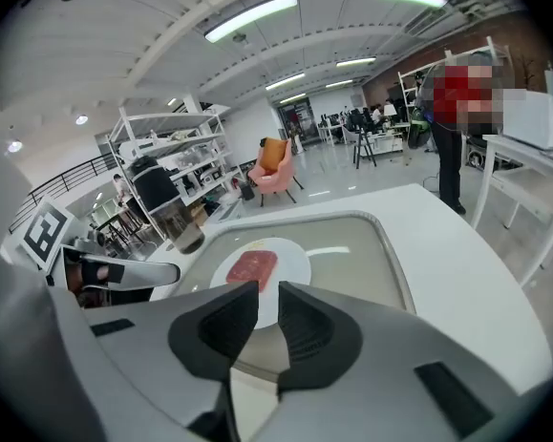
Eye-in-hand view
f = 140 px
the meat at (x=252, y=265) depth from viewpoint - 0.21 m
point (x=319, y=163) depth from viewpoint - 3.40 m
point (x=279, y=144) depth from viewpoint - 2.12 m
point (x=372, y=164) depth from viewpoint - 2.37 m
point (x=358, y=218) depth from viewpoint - 0.25 m
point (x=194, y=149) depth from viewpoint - 1.92 m
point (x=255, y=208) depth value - 2.45 m
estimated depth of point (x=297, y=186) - 2.59 m
